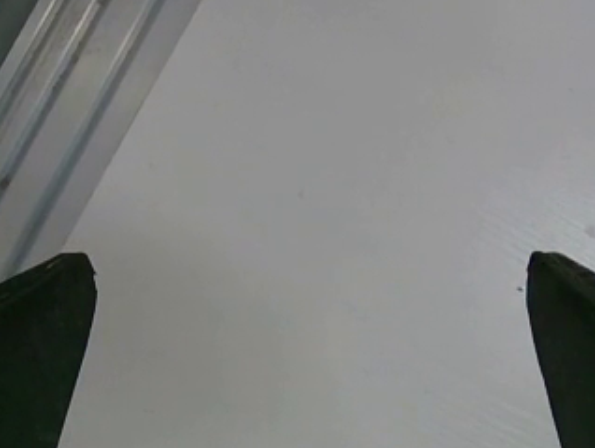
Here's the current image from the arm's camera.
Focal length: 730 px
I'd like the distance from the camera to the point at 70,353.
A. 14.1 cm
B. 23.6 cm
A.
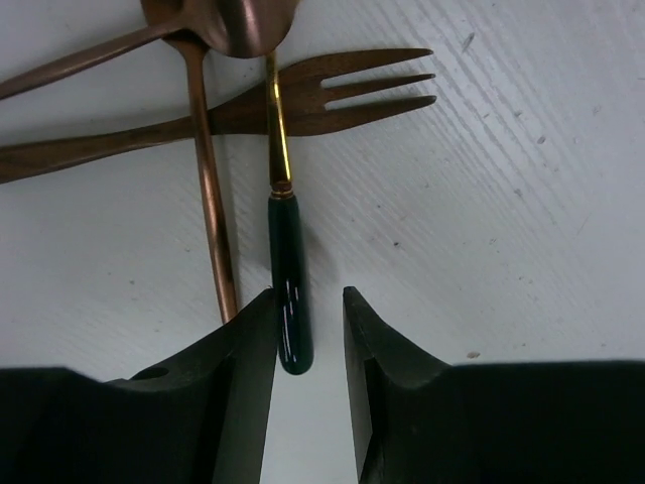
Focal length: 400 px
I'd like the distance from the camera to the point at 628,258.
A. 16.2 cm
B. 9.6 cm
A.
